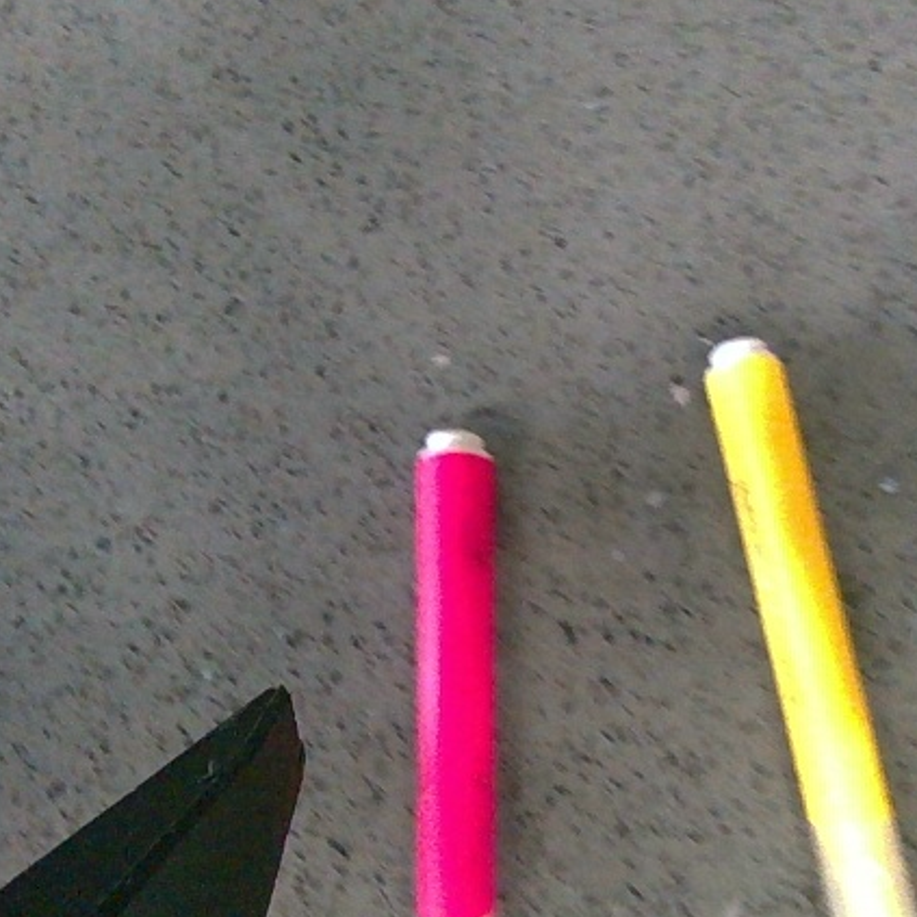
The left/right gap between the gripper fingers and the pink pen at [451, 465] measures 3.2 cm to the left.
The along-axis distance from the fingertips to the pink pen at [451, 465] works out to 8.5 cm.
